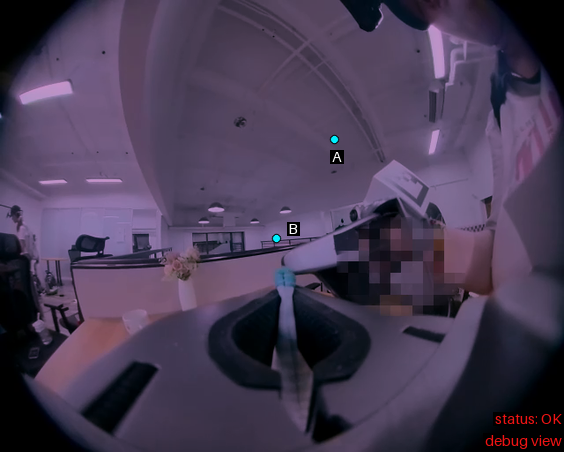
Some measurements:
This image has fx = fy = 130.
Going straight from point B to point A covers 15.9 feet.
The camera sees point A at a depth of 10.1 feet.
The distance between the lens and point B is 21.3 feet.
